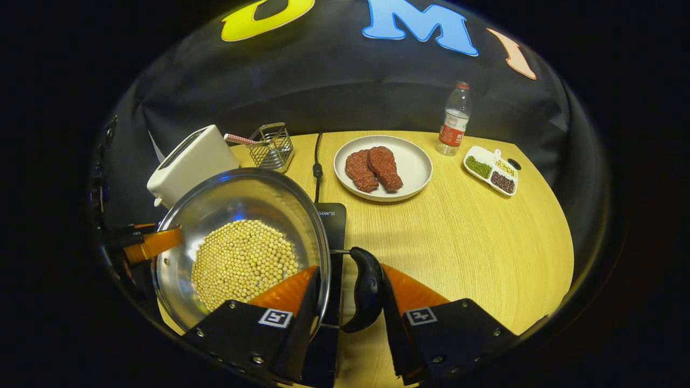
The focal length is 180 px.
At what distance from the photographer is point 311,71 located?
33.8 centimetres

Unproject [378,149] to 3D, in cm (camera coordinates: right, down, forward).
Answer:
(7.3, -12.7, 37.5)

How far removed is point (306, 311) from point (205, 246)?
238 millimetres

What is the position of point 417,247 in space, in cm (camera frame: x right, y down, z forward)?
(11.6, 9.1, 25.4)

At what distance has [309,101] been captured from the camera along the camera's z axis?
0.416 m

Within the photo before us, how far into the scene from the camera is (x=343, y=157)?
0.386 metres

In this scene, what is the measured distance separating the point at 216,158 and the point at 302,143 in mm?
252

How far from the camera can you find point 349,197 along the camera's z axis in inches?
13.28

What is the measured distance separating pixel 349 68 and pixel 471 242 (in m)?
0.532

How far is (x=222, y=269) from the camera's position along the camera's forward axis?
7.02 inches

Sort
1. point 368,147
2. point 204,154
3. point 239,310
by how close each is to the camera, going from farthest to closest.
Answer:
1. point 368,147
2. point 204,154
3. point 239,310

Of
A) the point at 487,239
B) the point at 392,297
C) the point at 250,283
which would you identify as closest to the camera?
the point at 392,297

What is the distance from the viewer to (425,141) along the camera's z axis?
44.6 centimetres

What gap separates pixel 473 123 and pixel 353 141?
0.430 m

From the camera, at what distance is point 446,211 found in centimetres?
28.9

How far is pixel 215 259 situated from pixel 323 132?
486 mm

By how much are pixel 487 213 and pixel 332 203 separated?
310 mm

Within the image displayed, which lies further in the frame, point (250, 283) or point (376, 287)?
point (250, 283)

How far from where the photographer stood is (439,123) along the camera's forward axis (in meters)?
0.452

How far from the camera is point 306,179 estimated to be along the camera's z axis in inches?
14.72

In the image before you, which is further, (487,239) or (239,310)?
(487,239)

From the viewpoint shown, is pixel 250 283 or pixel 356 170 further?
pixel 356 170

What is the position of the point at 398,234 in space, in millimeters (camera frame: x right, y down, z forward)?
(88, 69, 276)
